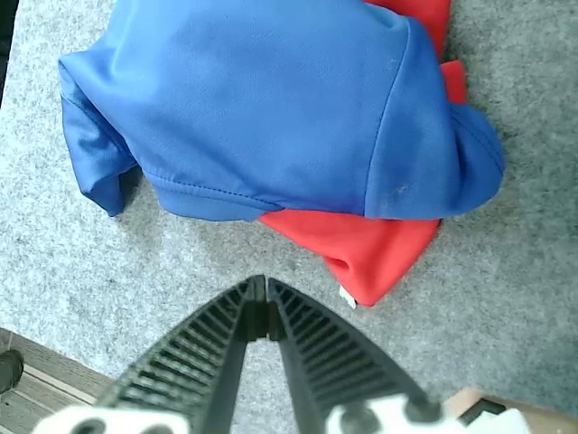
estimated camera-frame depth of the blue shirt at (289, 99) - 201 millimetres
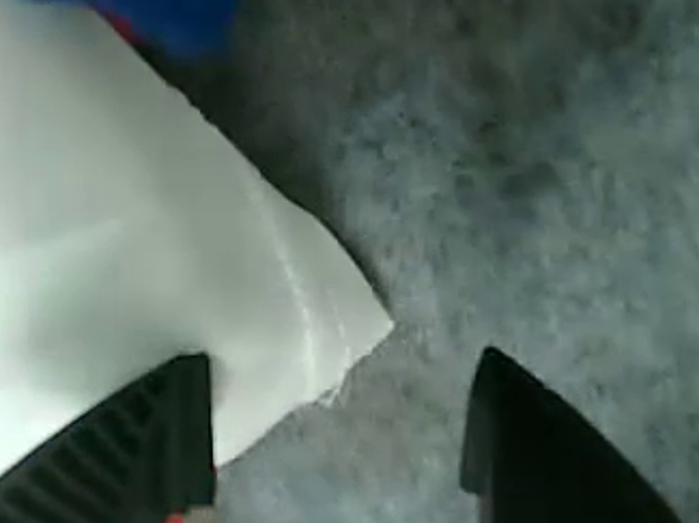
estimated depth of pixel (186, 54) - 133 millimetres
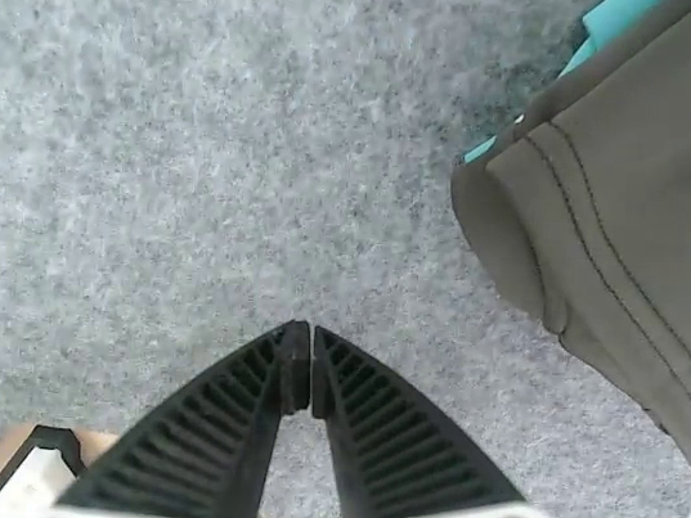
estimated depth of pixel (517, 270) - 174 millimetres
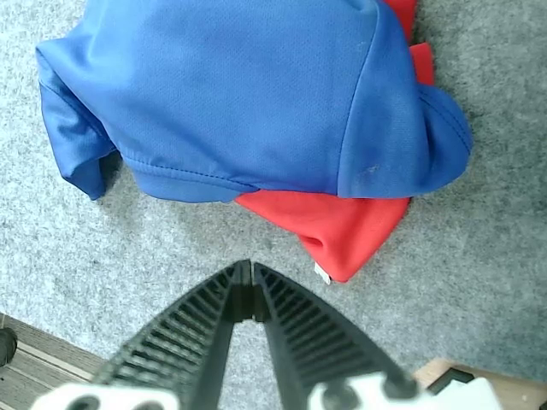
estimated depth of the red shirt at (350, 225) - 236 millimetres
